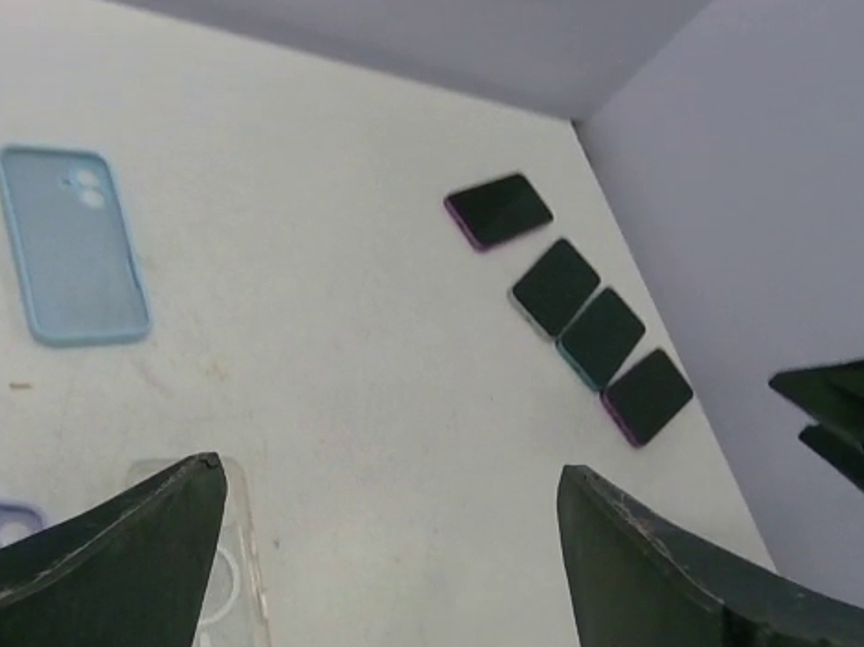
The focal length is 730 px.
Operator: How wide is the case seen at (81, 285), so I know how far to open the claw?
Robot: Close to 7.9 centimeters.
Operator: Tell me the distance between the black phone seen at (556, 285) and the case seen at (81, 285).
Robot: ~47.7 centimeters
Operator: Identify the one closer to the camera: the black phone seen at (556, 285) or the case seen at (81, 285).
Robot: The case is closest.
